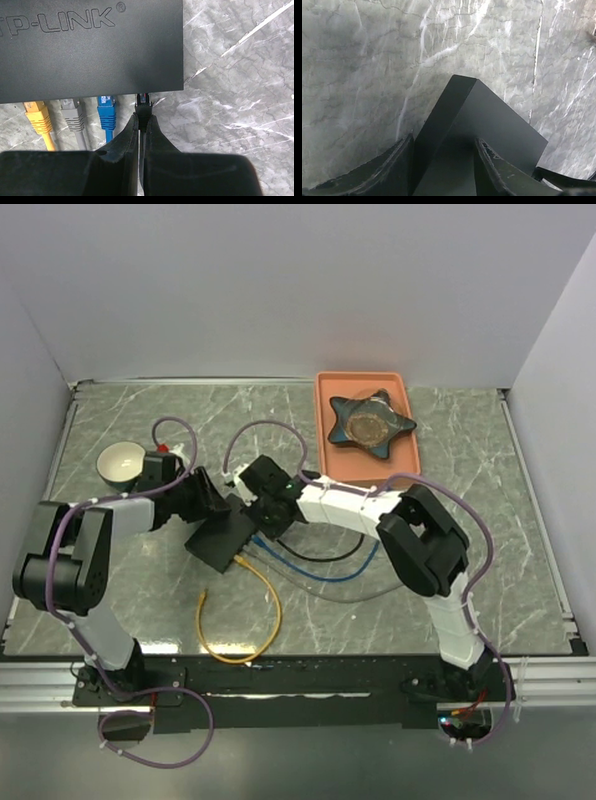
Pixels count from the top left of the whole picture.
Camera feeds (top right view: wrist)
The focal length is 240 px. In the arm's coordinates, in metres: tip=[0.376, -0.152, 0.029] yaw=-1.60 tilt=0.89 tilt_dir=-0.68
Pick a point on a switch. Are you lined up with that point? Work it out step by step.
Switch: pixel (486, 125)
Going straight down, the gripper lands at: (444, 142)
Error right in the picture ≈ 0.025 m
Error up in the picture ≈ 0.010 m
Picture right, in the arm's axes = (cos(yaw), sin(yaw)) = (cos(-1.60), sin(-1.60)) = (-0.029, -1.000)
Picture up, in the arm's axes = (-sin(yaw), cos(yaw)) = (1.000, -0.029)
Move = error right × picture right + error up × picture up = 0.025 × (-0.029, -1.000) + 0.010 × (1.000, -0.029) = (0.009, -0.025) m
Target = tip + move = (0.376, -0.152) + (0.009, -0.025) = (0.385, -0.177) m
Distance to move = √(0.009² + (-0.025)²) = 0.027 m
Lined up (within 0.02 m)? 0.027 ≥ 0.02, so no
